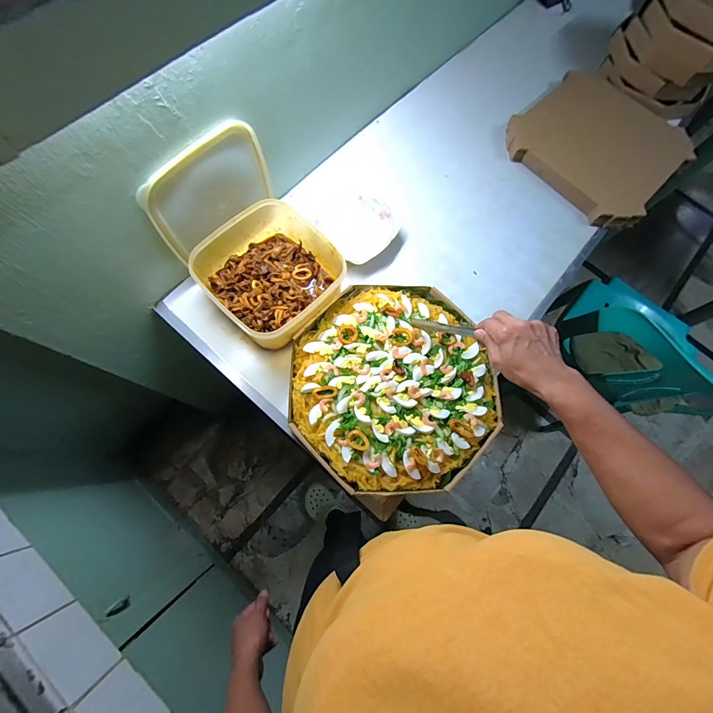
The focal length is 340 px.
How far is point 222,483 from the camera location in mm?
1240

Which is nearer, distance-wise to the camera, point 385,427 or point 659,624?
point 659,624

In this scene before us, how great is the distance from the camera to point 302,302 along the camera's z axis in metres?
0.619

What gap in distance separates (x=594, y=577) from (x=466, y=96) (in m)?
1.025

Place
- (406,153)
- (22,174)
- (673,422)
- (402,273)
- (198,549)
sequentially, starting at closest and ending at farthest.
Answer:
(22,174)
(402,273)
(406,153)
(198,549)
(673,422)

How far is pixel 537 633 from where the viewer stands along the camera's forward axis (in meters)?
0.202

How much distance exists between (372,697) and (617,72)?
1.339m

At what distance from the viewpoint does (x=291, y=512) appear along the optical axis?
4.019ft

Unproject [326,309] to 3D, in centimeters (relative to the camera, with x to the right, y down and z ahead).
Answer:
(-5.5, -8.6, 62.9)

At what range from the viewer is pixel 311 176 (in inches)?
29.31

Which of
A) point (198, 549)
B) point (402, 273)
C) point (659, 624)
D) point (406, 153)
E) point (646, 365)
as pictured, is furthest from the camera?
point (198, 549)

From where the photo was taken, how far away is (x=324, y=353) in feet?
1.929

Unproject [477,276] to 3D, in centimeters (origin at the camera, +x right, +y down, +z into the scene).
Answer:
(25.1, -16.5, 71.7)

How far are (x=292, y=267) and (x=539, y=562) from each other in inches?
23.19

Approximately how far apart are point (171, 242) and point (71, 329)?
20.0 cm

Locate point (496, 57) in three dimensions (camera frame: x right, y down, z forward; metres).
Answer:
(0.380, -0.810, 0.933)

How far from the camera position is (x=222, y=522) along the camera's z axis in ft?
4.005

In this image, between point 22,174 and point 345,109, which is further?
point 345,109

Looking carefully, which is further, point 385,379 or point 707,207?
point 707,207

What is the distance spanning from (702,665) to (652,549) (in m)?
0.230

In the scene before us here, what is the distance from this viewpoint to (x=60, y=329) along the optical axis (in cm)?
51.1

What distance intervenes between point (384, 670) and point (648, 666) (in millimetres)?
138

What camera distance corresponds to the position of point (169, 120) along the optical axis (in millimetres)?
443
